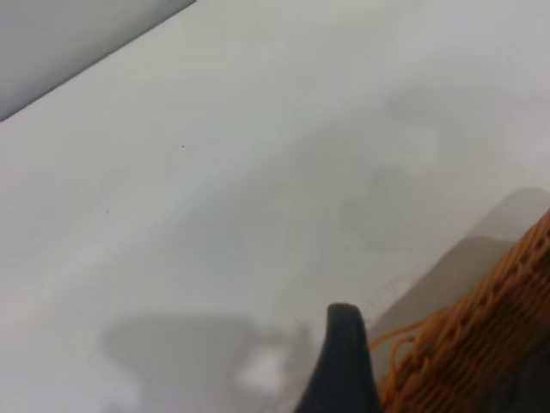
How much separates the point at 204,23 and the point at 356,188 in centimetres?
16.7

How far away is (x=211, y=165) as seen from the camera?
35.1cm

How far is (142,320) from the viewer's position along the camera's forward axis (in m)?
0.32

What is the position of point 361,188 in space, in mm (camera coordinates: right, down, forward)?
(53, -16, 343)

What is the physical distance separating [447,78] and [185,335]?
24.6 centimetres

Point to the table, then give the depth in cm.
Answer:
(215, 172), 34.9 cm

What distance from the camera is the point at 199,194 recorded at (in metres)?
0.34

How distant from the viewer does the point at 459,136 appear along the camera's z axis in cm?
35.2

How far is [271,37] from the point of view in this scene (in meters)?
0.39

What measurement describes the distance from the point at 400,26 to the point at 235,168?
162mm

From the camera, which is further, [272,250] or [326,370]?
[272,250]

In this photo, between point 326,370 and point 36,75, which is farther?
point 36,75

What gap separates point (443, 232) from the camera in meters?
0.34

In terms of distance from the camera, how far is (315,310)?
323 millimetres

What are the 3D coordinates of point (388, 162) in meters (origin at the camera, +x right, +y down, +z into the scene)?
(0.071, -0.034, 0.349)

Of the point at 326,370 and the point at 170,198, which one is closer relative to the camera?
the point at 326,370

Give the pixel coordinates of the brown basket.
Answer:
(481, 343)

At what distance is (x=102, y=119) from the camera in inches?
14.04

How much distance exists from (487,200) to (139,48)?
10.27 inches
